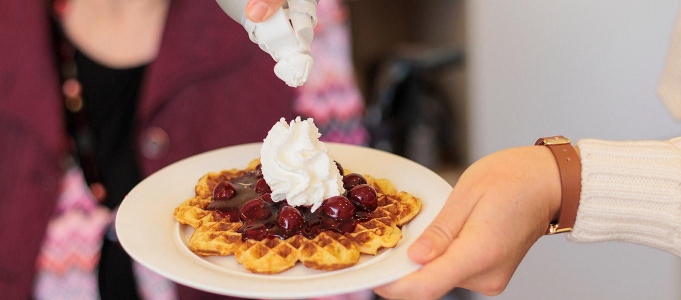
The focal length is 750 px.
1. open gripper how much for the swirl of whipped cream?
5.1 centimeters
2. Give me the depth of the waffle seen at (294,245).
51.4 centimeters
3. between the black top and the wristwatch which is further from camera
the black top
